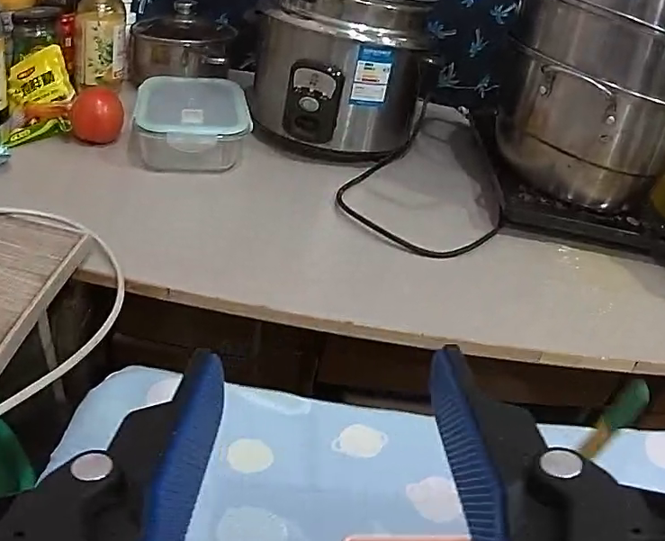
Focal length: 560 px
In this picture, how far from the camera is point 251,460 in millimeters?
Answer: 407 mm
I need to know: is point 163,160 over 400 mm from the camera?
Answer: yes
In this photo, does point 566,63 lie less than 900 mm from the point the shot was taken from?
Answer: yes
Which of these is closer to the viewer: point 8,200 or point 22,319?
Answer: point 22,319
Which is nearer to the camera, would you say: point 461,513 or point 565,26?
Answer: point 461,513
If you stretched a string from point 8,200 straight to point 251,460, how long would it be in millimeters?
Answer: 403 mm
